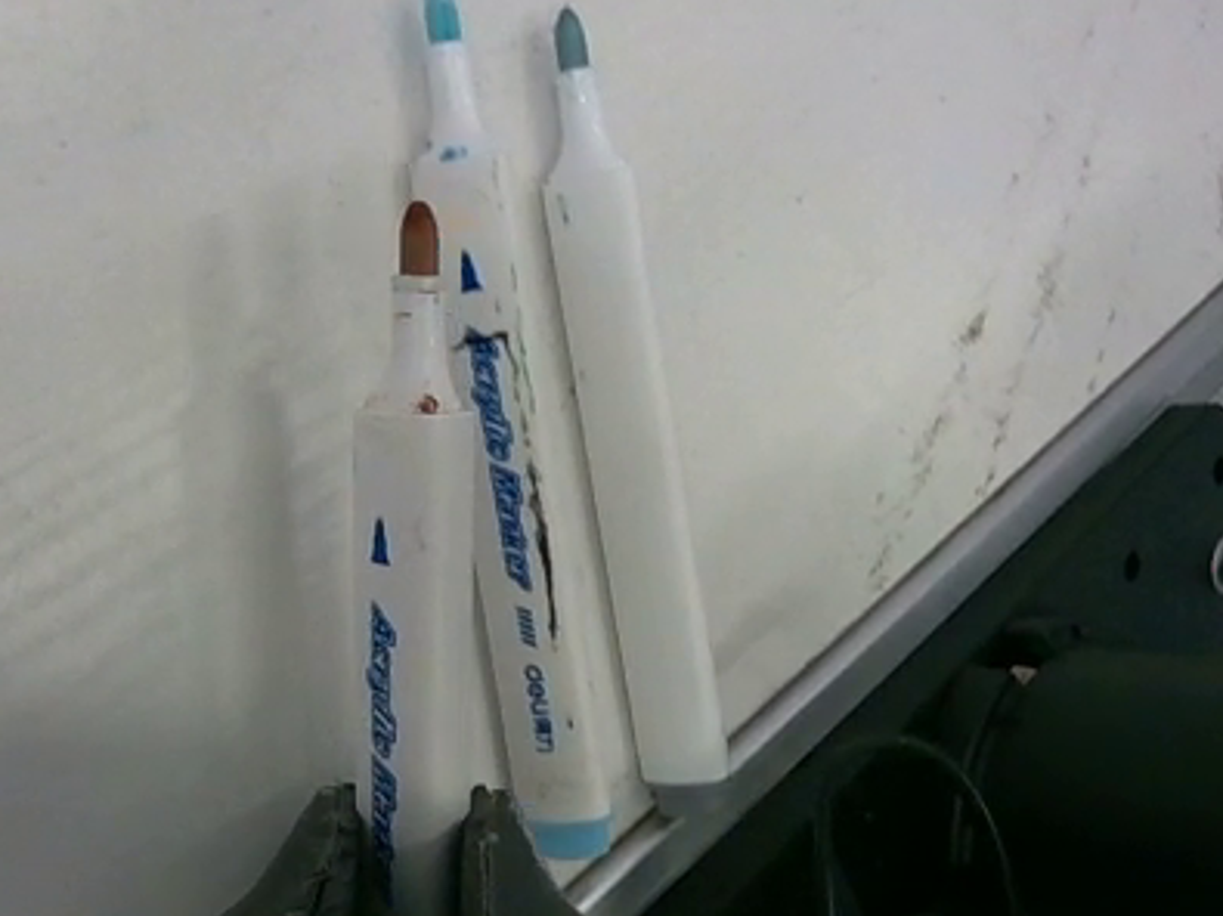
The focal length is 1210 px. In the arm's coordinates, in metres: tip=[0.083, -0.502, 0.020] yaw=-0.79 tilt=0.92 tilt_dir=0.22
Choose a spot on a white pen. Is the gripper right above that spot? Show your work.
White pen: at (592, 193)
Spot straight below the gripper: (392, 799)
Gap right in the picture ≈ 0.024 m
Gap up in the picture ≈ 0.078 m
Picture right, in the arm's axes = (cos(yaw), sin(yaw)) = (cos(-0.79), sin(-0.79)) = (0.704, -0.710)
Picture up, in the arm's axes = (-sin(yaw), cos(yaw)) = (0.710, 0.704)
Move = gap right × picture right + gap up × picture up = 0.024 × (0.704, -0.710) + 0.078 × (0.710, 0.704) = (0.072, 0.038) m
Goal = tip + move = (0.083, -0.502) + (0.072, 0.038) = (0.155, -0.464) m
Distance to move = √(0.072² + 0.038²) = 0.081 m
Lined up (within 0.02 m)? 0.081 ≥ 0.02, so no
